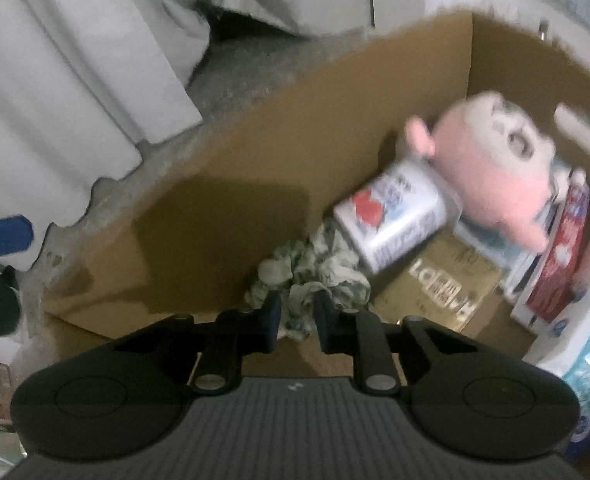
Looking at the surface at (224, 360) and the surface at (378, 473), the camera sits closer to the surface at (378, 473).
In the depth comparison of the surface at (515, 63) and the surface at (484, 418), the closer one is the surface at (484, 418).
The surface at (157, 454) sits 3.6 cm from the camera.
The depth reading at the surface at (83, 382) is 4.8 cm.
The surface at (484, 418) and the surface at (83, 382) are 8.9 cm apart.
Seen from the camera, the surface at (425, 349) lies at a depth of 6.8 cm.
